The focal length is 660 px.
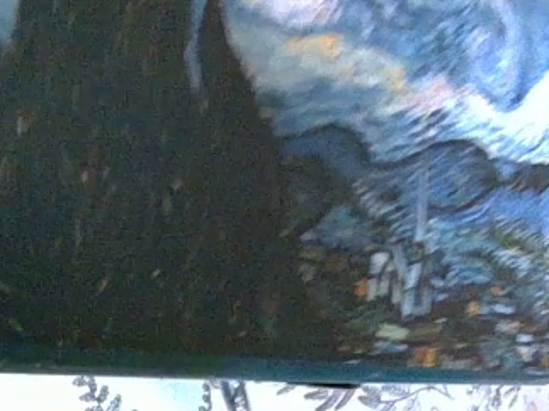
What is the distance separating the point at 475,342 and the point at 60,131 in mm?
91

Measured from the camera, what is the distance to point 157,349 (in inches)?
3.09

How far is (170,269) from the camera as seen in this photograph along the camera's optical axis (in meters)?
0.080

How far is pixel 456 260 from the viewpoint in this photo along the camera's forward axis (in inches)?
4.92

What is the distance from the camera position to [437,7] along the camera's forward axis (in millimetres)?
124

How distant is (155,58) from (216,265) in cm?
2.7

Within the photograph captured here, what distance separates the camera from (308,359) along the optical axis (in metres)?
0.096

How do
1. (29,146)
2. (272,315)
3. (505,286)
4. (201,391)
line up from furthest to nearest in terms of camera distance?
1. (201,391)
2. (505,286)
3. (272,315)
4. (29,146)

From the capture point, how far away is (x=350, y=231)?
103mm

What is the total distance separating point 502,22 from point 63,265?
0.111 m

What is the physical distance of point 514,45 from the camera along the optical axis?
146 mm

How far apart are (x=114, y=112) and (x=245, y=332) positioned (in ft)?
0.108

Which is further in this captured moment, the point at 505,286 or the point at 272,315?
the point at 505,286

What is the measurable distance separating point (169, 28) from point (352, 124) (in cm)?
3.6

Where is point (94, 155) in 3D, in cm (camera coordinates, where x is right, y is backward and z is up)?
(-2.0, -7.4, 0.6)

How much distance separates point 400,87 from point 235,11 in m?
0.037

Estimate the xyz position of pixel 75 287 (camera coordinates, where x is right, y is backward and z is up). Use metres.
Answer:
(-0.021, -0.072, -0.009)

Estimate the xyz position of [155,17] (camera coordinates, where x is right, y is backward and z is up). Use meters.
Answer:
(-0.014, -0.080, 0.022)

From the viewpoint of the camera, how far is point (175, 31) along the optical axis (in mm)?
82

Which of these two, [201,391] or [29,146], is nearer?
[29,146]

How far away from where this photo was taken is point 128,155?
7.7 cm

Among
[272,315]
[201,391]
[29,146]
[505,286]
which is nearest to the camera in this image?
[29,146]
